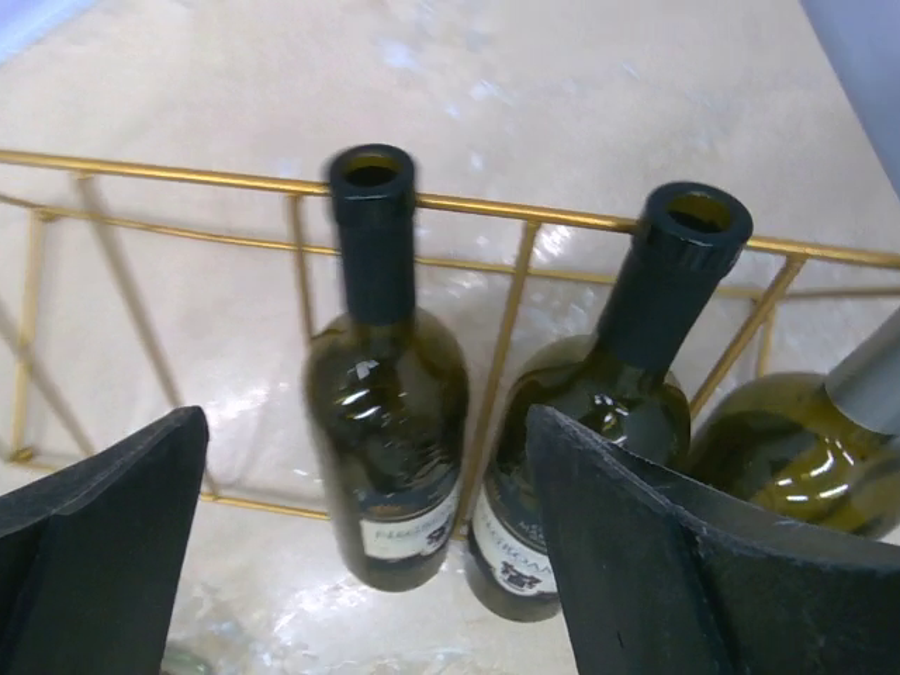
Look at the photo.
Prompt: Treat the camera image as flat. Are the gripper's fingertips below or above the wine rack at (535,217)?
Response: Below.

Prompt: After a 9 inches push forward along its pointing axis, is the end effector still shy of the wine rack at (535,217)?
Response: No.

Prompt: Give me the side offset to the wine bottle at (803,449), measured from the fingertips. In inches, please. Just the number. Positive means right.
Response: 6.4

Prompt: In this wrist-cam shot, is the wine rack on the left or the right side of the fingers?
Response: right

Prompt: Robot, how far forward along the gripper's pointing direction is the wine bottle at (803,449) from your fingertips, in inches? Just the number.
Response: 1.6

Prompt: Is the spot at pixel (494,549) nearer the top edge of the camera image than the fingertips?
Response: No.

